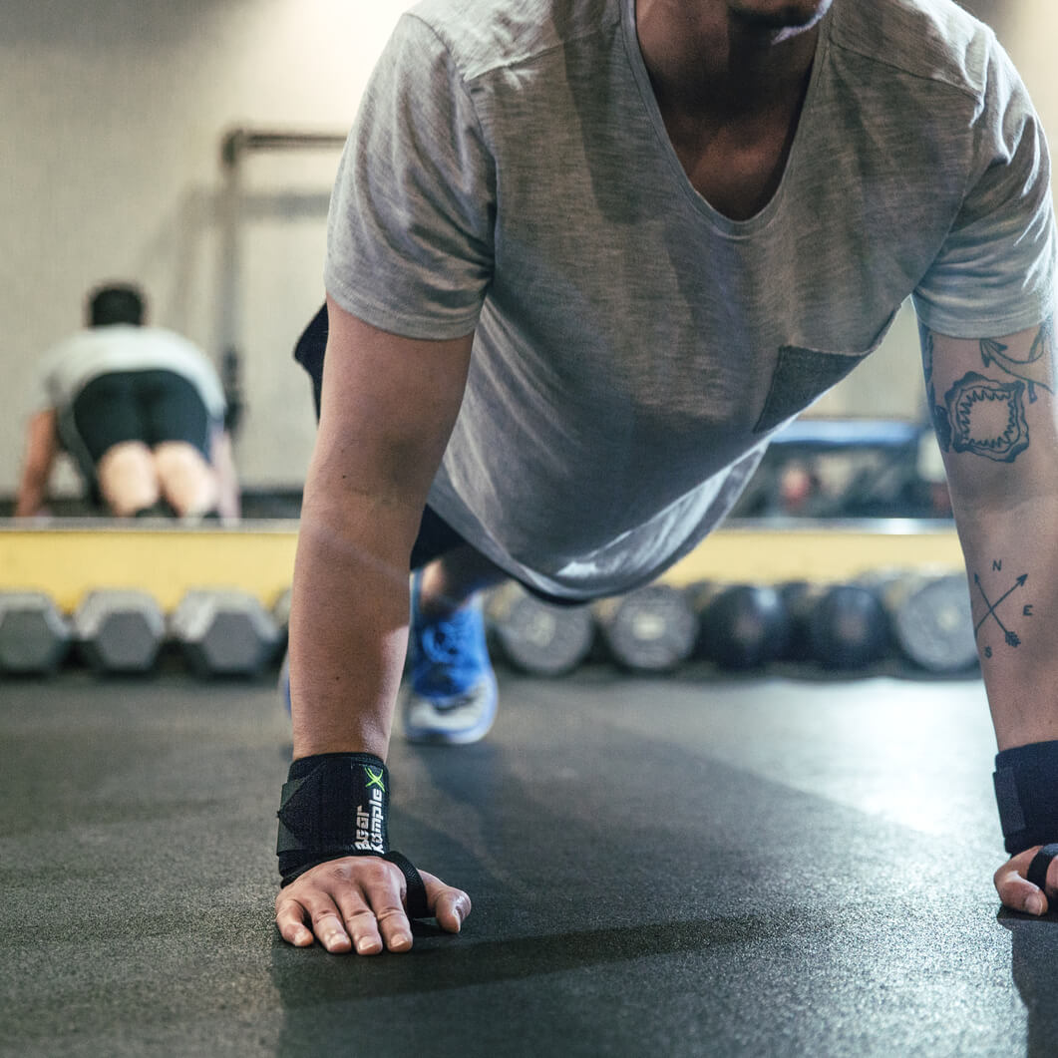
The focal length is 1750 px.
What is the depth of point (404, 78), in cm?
117.3
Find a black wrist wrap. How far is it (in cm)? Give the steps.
Pixel: (339, 819)
Edge pixels: (290, 766), (428, 916)
Size in pixels = √((428 - 290)² + (916 - 766)²) = 204 px
Real size ≈ 13.9 cm
Distance from the camera = focal length × real size / size in pixels = 1750 × 13.9 / 204 = 119.2 cm
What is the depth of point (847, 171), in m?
1.216
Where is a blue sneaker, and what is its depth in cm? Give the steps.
Pixel: (449, 677)
Edge pixels: (419, 573), (449, 745)
Size in pixels = √((449 - 419)² + (745 - 573)²) = 175 px
Real size ≈ 19.4 cm
Distance from the camera = focal length × real size / size in pixels = 1750 × 19.4 / 175 = 194.0 cm
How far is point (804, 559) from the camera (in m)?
2.911
